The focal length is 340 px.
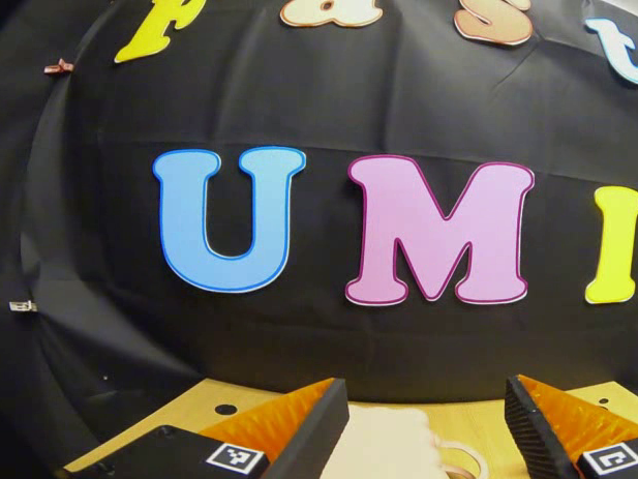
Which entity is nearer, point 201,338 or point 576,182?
point 576,182

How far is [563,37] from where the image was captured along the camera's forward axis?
0.516 meters

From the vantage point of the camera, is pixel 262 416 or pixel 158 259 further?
pixel 158 259

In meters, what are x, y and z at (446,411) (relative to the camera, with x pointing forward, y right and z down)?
(0.626, 0.256, 0.456)

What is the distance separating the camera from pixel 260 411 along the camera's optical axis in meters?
0.114

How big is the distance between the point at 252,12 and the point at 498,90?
643mm

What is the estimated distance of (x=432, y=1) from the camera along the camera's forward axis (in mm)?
578

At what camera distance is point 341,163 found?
611 millimetres

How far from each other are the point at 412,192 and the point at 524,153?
0.826 feet

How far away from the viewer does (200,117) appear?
2.131ft

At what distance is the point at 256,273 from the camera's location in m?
0.644

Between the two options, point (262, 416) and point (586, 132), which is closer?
point (262, 416)

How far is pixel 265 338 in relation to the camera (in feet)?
2.288

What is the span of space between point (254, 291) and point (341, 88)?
0.490 metres

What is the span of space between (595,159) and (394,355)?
2.143 ft

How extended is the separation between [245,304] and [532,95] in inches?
31.14

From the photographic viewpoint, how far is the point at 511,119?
21.38 inches

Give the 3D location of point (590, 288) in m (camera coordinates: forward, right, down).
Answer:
(0.512, 0.556, 0.126)

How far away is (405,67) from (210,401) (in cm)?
96.9

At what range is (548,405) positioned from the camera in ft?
0.286

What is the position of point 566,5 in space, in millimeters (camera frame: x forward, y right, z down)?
(516, 621, -790)
